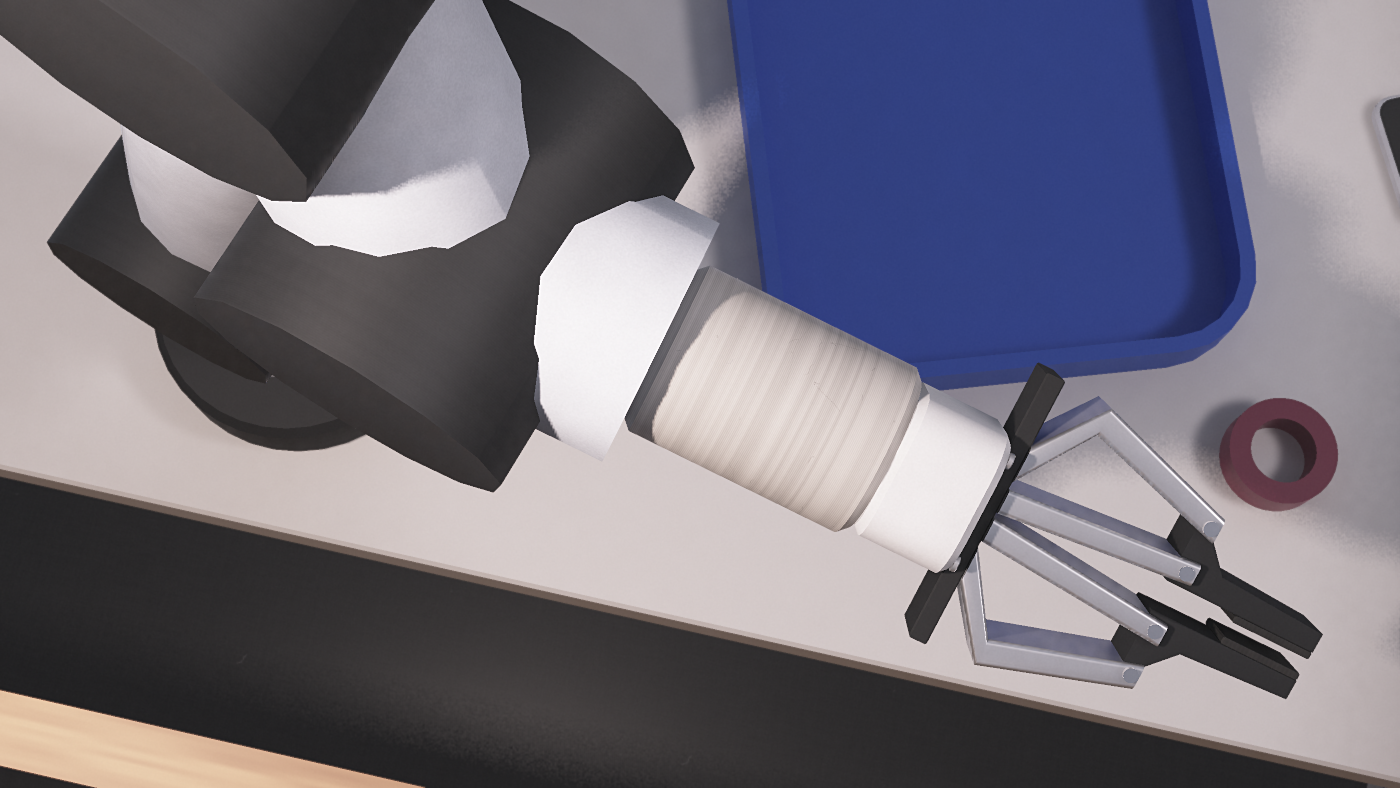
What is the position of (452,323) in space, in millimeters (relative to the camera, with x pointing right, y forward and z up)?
(-67, 531, 19)

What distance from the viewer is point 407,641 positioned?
158.9 centimetres

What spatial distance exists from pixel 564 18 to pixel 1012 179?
24.7 cm

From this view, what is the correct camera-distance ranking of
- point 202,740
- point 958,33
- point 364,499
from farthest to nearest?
point 958,33, point 364,499, point 202,740

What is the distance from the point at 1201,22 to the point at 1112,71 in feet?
0.17

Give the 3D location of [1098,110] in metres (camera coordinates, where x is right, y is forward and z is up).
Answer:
(0.206, 1.015, 0.147)

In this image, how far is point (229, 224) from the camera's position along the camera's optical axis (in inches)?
26.61

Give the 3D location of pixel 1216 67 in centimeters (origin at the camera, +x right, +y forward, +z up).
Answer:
(26.1, 99.4, 16.5)

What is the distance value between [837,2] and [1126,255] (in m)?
0.20

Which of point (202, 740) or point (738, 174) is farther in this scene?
point (738, 174)

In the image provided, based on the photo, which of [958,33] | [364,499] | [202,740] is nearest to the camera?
[202,740]

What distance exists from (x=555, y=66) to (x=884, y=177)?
47.9 centimetres

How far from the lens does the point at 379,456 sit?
96.5cm

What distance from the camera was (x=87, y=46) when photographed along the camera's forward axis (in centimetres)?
45.9

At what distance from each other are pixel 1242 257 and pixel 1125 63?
12.7 cm

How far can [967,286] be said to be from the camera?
0.99 metres

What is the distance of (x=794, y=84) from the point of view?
1.02 m

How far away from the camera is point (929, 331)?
98.3cm

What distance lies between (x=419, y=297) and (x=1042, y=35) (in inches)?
22.90

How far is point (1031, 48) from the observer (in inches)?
40.29

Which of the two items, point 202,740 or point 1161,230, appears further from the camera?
point 1161,230

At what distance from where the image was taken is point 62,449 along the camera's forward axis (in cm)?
96.4
